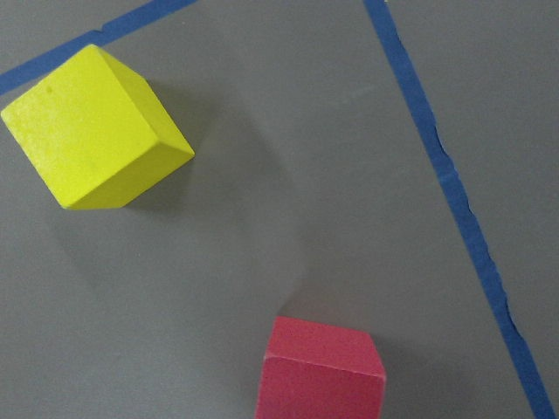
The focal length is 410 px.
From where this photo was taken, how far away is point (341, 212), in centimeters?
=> Estimated at 20.8 cm.
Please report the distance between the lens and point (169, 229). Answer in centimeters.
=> Around 21.4 cm.
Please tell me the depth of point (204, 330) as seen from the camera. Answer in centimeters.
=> That's 21.6 cm.
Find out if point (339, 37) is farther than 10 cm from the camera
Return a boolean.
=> true
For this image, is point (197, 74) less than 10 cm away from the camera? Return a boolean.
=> false
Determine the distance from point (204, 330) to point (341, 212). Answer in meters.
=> Roughly 0.096 m.
